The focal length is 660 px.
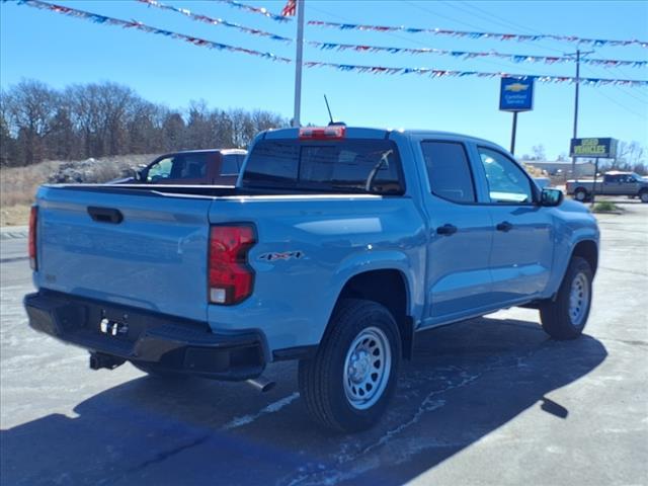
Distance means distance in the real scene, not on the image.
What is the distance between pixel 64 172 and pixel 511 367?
4858 centimetres

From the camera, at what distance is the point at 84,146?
67562 millimetres

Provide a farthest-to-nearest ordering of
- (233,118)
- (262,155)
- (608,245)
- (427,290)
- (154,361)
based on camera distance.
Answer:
1. (233,118)
2. (608,245)
3. (262,155)
4. (427,290)
5. (154,361)

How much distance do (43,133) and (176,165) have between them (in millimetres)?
57500

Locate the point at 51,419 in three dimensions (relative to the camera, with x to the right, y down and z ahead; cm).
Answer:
(-190, 123, 460)

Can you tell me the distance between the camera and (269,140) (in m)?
5.65

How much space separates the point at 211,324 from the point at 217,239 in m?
0.47

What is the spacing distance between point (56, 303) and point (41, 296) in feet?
0.92

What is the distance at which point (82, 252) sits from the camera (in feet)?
13.4

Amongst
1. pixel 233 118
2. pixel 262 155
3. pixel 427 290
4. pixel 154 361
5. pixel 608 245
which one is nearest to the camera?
pixel 154 361

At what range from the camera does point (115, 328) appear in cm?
394

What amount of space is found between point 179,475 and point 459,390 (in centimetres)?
241

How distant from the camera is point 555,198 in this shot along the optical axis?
611 centimetres

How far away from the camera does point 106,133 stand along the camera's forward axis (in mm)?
67500

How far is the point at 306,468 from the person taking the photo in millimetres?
3861

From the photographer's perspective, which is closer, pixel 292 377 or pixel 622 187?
pixel 292 377

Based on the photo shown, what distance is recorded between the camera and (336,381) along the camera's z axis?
4066mm

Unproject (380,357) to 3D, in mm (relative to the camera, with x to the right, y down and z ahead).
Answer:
(385, 788, 4527)

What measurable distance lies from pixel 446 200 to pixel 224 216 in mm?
2115

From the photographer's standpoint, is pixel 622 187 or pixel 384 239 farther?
pixel 622 187

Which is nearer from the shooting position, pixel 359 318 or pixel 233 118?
pixel 359 318

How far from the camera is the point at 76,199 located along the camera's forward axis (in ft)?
13.4

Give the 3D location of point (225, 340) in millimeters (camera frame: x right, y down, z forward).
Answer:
(-517, 512, 3457)
